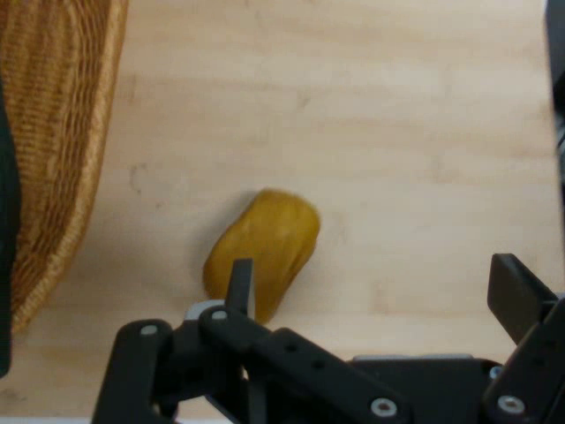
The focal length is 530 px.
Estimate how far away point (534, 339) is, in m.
0.116
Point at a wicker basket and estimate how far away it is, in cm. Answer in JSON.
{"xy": [59, 44], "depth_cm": 37.7}
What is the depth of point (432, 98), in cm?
38.9
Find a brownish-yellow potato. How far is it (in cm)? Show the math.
Position in the image: (275, 233)
Edges: (227, 229), (297, 273)
Apparent span = √((297 - 227)² + (273 - 229)²) = 83 px
Actual span ≈ 5.0 cm
Depth = focal length × actual span / apparent span = 530 × 5.0 / 83 = 31.9 cm
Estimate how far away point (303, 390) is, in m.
0.104
